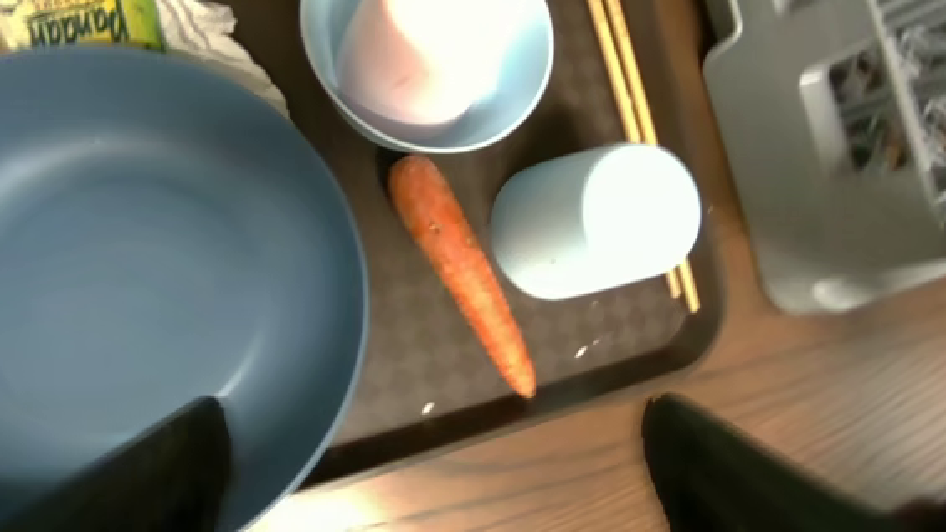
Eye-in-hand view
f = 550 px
- gripper has to go left to reach the large dark blue round dish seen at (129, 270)?
- Yes
- How far ahead of the fingertips, along the gripper's axis, is the carrot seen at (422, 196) in cm? Roughly is fine.
- 17 cm
